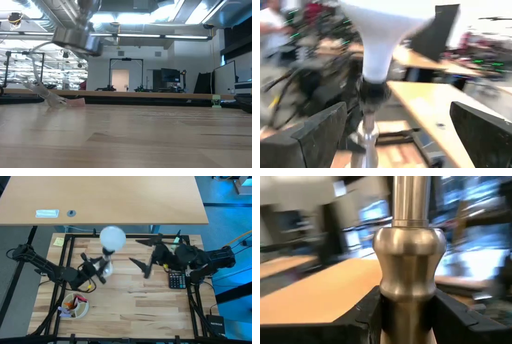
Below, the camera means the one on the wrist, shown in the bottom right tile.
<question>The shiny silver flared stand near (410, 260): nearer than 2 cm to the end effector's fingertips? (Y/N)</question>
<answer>N</answer>
